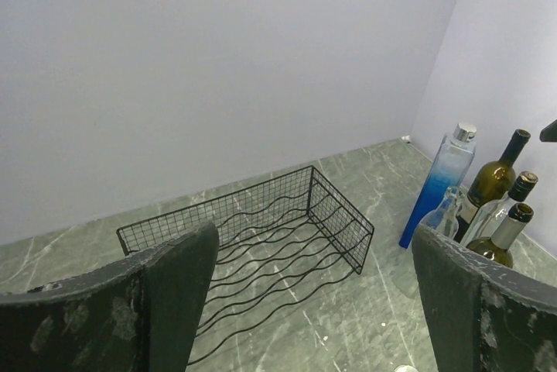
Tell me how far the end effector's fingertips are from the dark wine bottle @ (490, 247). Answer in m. It's 0.441 m.
